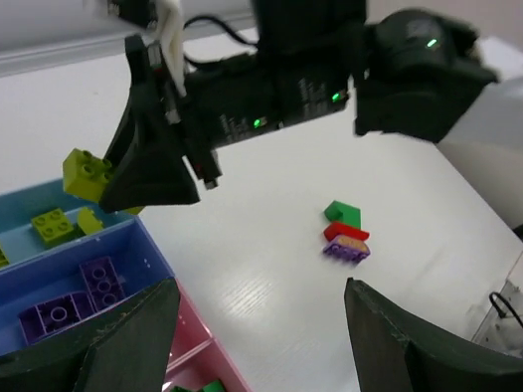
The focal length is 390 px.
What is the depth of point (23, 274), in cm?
35.7
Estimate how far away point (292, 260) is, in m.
0.554
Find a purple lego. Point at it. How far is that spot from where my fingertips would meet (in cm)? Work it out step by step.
Where the fingertips would meet: at (259, 287), depth ≈ 14.9 cm
Purple lego: at (99, 278), depth ≈ 41.1 cm
Ahead = object depth - fingertip depth = 41.1 - 14.9 = 26.2 cm
Right of the fingertips ≈ -18.1 cm
Down from the fingertips ≈ 2.3 cm
Straight-line distance = sqrt(ahead^2 + right^2 + down^2) = sqrt(26.2^2 + (-18.1)^2 + 2.3^2) = 31.9 cm
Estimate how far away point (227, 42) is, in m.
0.723
